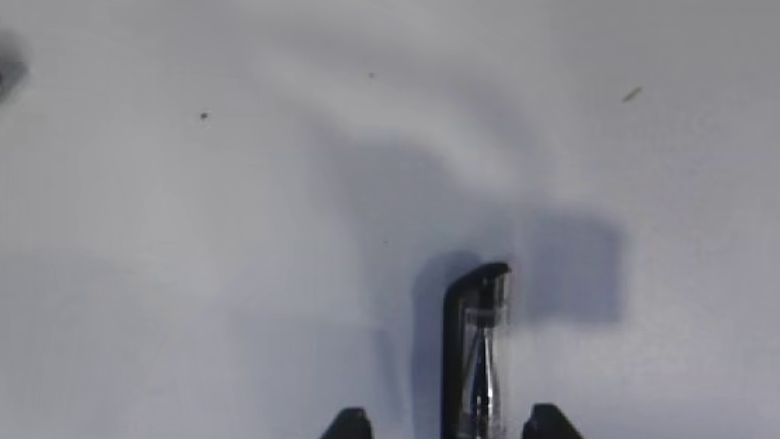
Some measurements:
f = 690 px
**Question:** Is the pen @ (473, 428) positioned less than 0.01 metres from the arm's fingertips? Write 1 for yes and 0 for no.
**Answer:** 0

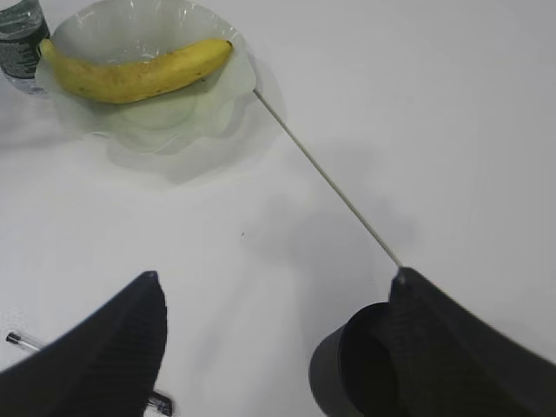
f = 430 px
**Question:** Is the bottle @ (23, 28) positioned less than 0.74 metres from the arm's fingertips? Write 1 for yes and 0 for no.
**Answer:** 1

